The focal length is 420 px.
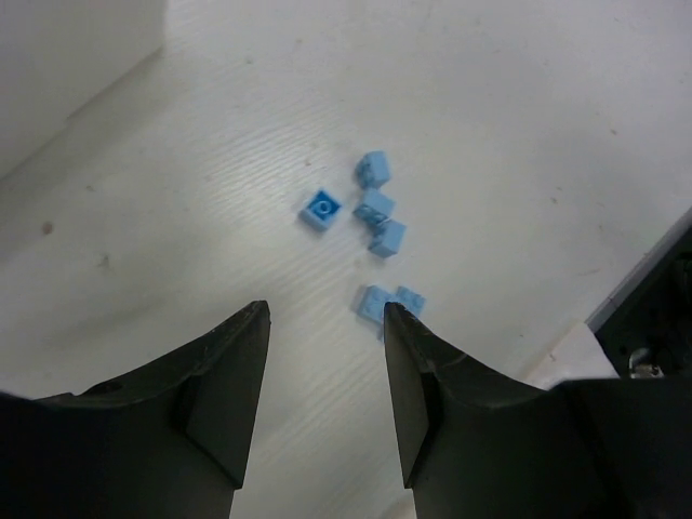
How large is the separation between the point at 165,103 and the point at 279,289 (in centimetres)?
10.7

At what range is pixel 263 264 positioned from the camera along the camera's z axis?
0.209m

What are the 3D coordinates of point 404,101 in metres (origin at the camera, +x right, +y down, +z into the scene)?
(0.034, -0.099, 0.255)

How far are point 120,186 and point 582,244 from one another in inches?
10.91

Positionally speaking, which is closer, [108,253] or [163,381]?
[163,381]

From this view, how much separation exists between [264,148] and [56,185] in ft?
0.313

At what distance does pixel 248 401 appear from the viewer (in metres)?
0.117

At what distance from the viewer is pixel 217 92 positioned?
21.7cm

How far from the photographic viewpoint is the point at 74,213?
0.605ft

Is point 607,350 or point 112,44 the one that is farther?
point 607,350

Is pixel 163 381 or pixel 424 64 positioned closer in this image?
pixel 163 381

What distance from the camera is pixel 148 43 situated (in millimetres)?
196

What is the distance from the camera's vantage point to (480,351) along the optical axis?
0.241 meters

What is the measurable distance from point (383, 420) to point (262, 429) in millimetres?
61

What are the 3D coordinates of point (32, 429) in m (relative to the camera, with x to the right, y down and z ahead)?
(-0.032, 0.016, 0.042)

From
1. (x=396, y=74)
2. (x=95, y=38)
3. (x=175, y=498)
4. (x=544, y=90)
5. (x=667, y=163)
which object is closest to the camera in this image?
(x=175, y=498)

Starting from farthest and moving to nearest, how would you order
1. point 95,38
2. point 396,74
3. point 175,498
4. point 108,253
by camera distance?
1. point 396,74
2. point 108,253
3. point 95,38
4. point 175,498

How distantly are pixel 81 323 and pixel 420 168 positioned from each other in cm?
19.0

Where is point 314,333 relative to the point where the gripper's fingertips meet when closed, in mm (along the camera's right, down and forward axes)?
(-11, 18, 62)

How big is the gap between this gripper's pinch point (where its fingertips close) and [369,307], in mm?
71

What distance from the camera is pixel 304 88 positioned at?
0.234m

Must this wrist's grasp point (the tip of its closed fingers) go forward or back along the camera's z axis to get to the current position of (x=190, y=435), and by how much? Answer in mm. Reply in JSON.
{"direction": "back", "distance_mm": 75}

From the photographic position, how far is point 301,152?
0.226 metres

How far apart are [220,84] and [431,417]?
204 mm

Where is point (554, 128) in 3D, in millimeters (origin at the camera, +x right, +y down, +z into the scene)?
(144, -96, 293)

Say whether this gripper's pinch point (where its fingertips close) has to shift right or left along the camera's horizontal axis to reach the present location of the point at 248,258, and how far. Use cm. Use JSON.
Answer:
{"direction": "left", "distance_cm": 4.3}

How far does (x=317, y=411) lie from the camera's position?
8.06 inches
